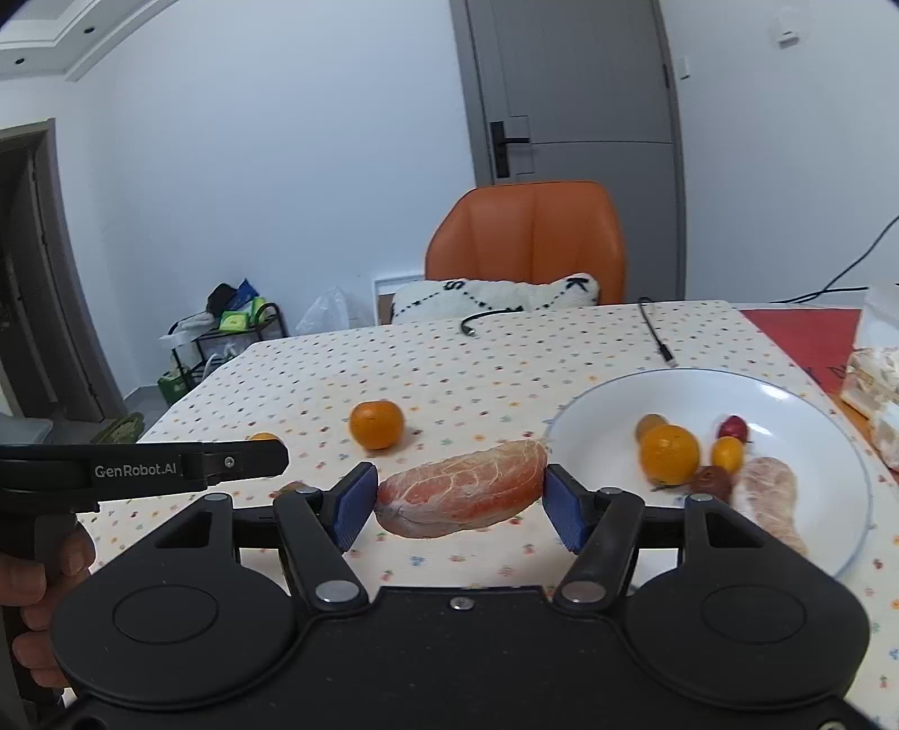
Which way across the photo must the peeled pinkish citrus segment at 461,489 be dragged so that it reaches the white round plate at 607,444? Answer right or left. right
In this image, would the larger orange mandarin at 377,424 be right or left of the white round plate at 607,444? left
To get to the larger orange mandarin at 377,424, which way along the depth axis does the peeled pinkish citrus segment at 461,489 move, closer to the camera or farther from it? farther
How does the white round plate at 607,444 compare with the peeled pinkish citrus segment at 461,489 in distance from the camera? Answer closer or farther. farther
